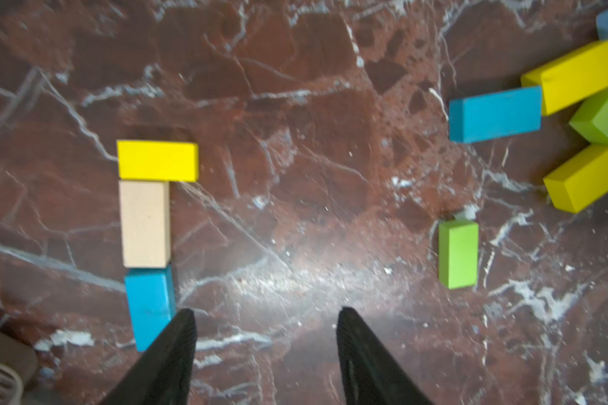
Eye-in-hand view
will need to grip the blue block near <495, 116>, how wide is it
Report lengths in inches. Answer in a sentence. The real-world width of the blue block near <495, 116> is close to 1.2 inches.
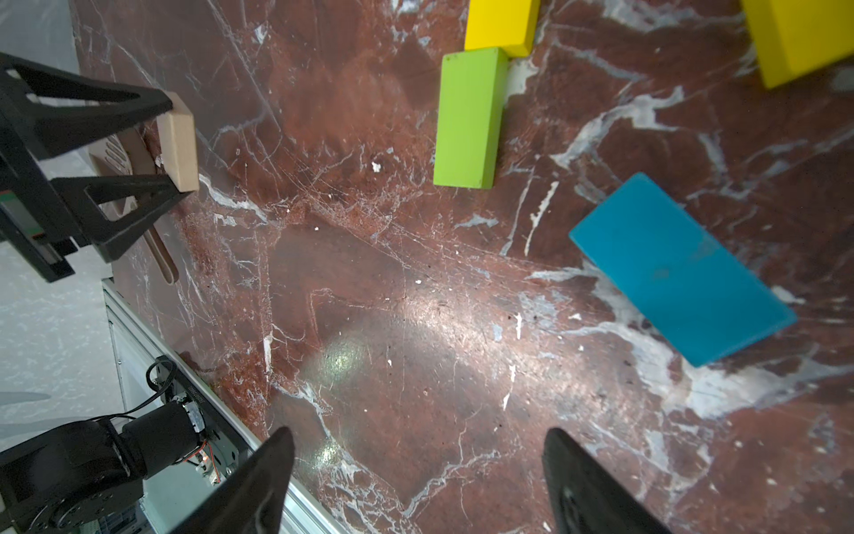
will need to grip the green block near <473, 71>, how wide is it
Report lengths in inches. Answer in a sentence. The real-world width of the green block near <473, 71> is close to 1.1 inches.
